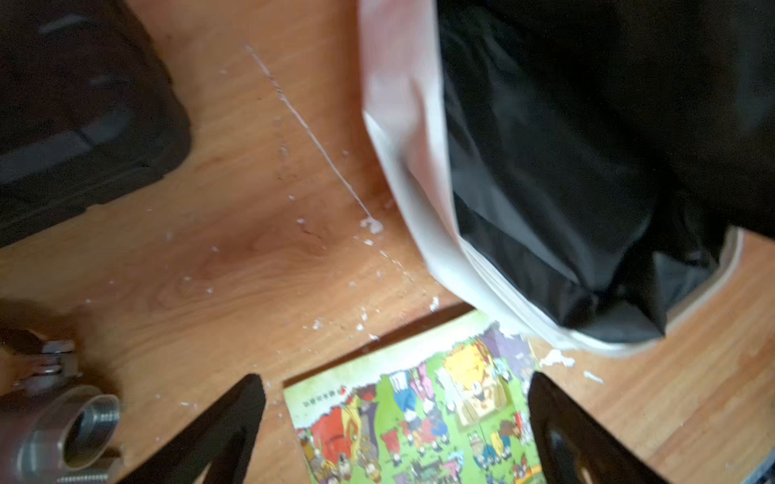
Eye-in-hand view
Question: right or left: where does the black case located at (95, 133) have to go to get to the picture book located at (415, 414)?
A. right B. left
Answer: A.

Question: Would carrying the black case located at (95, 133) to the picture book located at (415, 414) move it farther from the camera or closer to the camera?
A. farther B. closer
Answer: A.

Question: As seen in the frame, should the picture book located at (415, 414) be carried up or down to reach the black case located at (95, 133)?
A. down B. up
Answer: B.

